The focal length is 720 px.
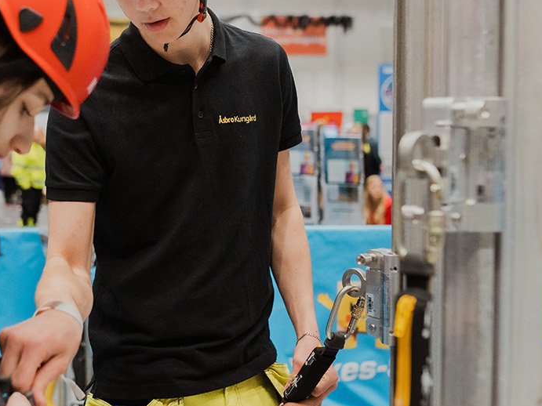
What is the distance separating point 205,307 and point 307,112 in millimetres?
15639

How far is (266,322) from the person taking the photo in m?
1.69

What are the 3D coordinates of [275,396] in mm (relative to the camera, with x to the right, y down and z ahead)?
(8, 436, 1645)

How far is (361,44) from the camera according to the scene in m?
17.2

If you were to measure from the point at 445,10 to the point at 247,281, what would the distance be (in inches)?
35.0

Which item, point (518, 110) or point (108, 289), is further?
point (108, 289)

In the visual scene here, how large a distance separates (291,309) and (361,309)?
1.87 ft

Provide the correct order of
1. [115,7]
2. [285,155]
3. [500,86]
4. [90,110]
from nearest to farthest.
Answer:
1. [500,86]
2. [90,110]
3. [285,155]
4. [115,7]

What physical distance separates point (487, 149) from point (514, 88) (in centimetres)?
8

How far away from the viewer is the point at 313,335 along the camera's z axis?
5.37 feet

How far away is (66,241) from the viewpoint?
1.48 m

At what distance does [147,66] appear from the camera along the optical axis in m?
1.54

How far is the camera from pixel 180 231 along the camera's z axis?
1.52 m

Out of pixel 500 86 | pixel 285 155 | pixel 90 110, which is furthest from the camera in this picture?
pixel 285 155

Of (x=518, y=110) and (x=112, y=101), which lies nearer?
(x=518, y=110)

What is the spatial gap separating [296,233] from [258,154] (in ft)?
0.83

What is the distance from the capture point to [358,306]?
1.18 meters

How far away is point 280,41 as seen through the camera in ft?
55.0

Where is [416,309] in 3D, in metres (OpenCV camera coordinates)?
(0.16, 0.12, 0.83)

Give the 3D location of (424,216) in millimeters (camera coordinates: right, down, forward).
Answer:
(173, 15, 840)

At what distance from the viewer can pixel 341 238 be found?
3.60 metres

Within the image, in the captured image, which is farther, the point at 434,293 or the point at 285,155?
the point at 285,155

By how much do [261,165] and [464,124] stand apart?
0.86m
